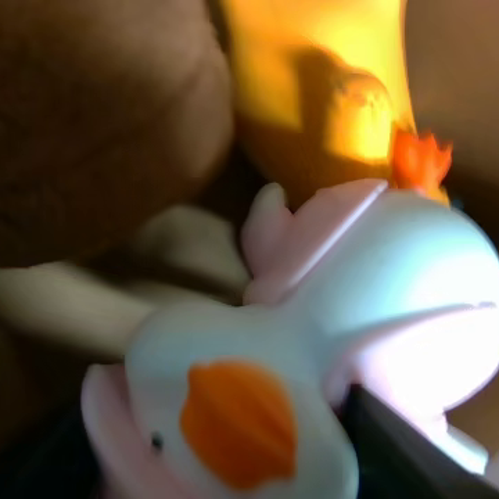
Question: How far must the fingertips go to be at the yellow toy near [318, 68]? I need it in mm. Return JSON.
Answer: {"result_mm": 87}

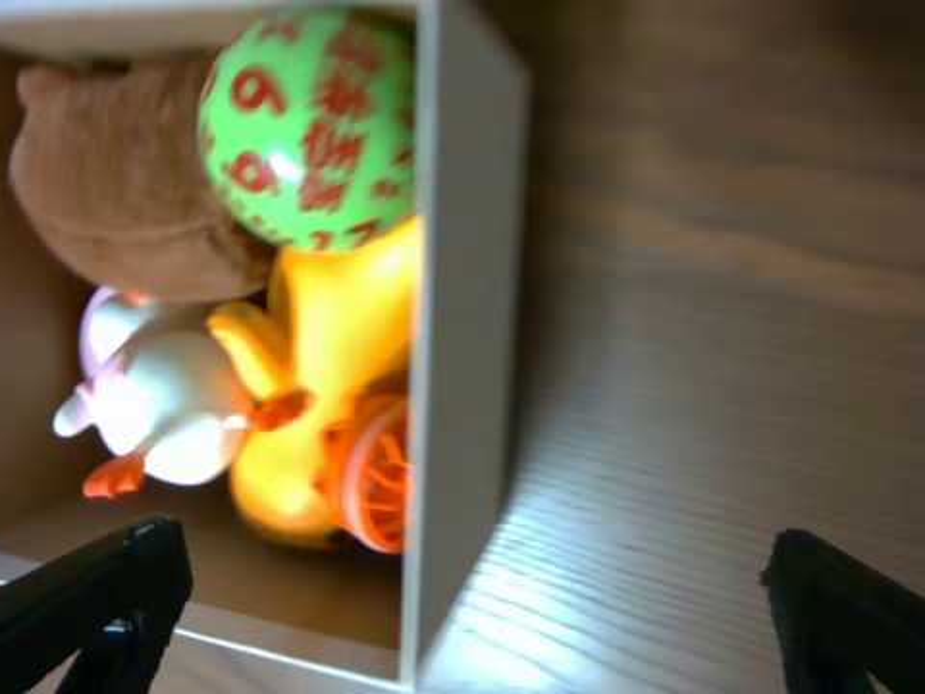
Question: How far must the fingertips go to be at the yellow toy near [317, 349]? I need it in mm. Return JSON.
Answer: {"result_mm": 125}

